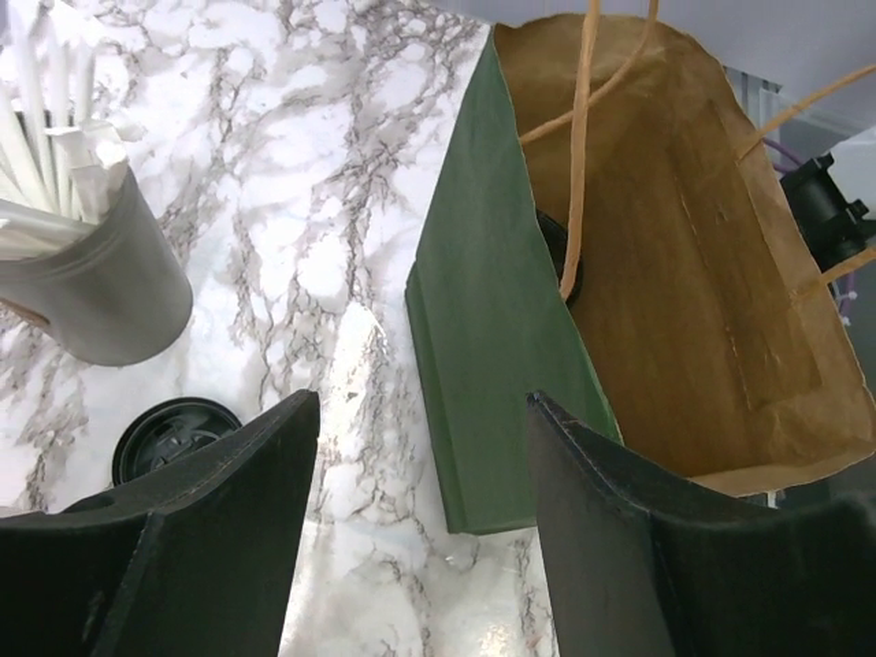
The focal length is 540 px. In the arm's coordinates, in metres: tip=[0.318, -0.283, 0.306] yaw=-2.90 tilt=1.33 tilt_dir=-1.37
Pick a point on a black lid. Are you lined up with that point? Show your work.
Black lid: at (184, 424)
Going straight down, the gripper lands at: (373, 523)
Gap right in the picture ≈ -0.146 m
Gap up in the picture ≈ 0.066 m
Picture right, in the arm's axes = (cos(yaw), sin(yaw)) = (cos(-2.90), sin(-2.90)) = (-0.971, -0.239)
Picture up, in the arm's axes = (-sin(yaw), cos(yaw)) = (0.239, -0.971)
Move = gap right · picture right + gap up · picture up = -0.146 · (-0.971, -0.239) + 0.066 · (0.239, -0.971) = (0.158, -0.029) m
Goal = tip + move = (0.318, -0.283) + (0.158, -0.029) = (0.476, -0.312) m
Length of the move = √(0.158² + (-0.029)²) = 0.161 m
Lined up (within 0.02 m)? 0.161 ≥ 0.02, so no
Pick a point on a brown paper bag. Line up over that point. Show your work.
Brown paper bag: at (706, 318)
Going straight down, the gripper lands at: (373, 523)
Gap right in the picture ≈ 0.155 m
Gap up in the picture ≈ 0.078 m
Picture right, in the arm's axes = (cos(yaw), sin(yaw)) = (cos(-2.90), sin(-2.90)) = (-0.971, -0.239)
Picture up, in the arm's axes = (-sin(yaw), cos(yaw)) = (0.239, -0.971)
Move = gap right · picture right + gap up · picture up = 0.155 · (-0.971, -0.239) + 0.078 · (0.239, -0.971) = (-0.132, -0.113) m
Goal = tip + move = (0.318, -0.283) + (-0.132, -0.113) = (0.186, -0.396) m
Length of the move = √((-0.132)² + (-0.113)²) = 0.174 m
Already lined up (within 0.02 m)? 0.174 ≥ 0.02, so no
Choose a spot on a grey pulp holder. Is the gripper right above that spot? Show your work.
Grey pulp holder: at (111, 294)
Going straight down, the gripper lands at: (373, 523)
Gap right in the picture ≈ -0.179 m
Gap up in the picture ≈ 0.123 m
Picture right, in the arm's axes = (cos(yaw), sin(yaw)) = (cos(-2.90), sin(-2.90)) = (-0.971, -0.239)
Picture up, in the arm's axes = (-sin(yaw), cos(yaw)) = (0.239, -0.971)
Move = gap right · picture right + gap up · picture up = -0.179 · (-0.971, -0.239) + 0.123 · (0.239, -0.971) = (0.203, -0.077) m
Goal = tip + move = (0.318, -0.283) + (0.203, -0.077) = (0.521, -0.360) m
Length of the move = √(0.203² + (-0.077)²) = 0.217 m
Lined up (within 0.02 m)? 0.217 ≥ 0.02, so no
